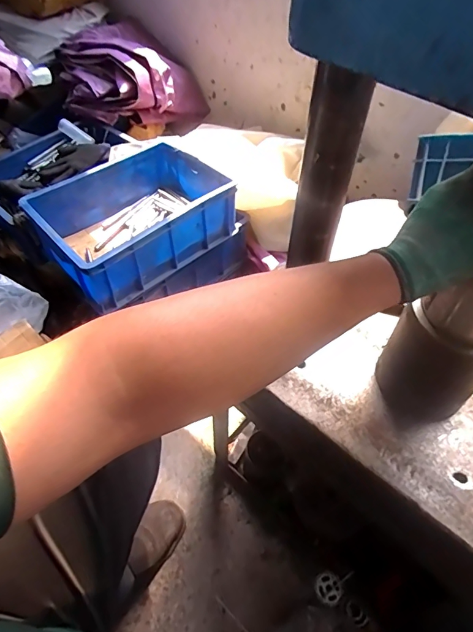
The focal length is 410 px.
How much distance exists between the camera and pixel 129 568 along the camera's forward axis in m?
0.744

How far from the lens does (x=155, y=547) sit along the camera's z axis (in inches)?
31.42

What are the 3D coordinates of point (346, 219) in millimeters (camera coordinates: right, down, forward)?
(213, -187, 797)

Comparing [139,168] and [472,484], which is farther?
[139,168]

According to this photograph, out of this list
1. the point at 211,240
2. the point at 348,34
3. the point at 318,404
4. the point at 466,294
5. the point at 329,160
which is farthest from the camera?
the point at 211,240

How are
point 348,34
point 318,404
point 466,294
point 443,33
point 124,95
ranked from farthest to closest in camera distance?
1. point 124,95
2. point 318,404
3. point 466,294
4. point 348,34
5. point 443,33

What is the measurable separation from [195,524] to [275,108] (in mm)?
1076

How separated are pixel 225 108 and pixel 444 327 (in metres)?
1.105

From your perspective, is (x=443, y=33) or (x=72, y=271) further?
(x=72, y=271)

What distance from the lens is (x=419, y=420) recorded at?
53.2 cm

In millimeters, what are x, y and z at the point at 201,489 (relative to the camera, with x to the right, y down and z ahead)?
(-76, 370, 903)

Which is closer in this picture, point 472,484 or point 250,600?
point 472,484

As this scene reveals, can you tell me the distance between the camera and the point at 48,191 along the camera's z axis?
34.45 inches

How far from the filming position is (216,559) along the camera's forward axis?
826 millimetres

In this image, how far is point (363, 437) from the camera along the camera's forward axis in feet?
1.724

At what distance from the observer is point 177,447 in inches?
37.26

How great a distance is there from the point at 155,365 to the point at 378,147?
3.283 ft

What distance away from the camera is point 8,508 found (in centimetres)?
23.3

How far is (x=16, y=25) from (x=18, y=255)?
78.3 cm

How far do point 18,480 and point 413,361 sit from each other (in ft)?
1.403

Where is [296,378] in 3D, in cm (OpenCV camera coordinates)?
(8.1, 8.4, 57.3)

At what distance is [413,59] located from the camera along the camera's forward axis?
0.306 m

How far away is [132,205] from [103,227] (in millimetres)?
90
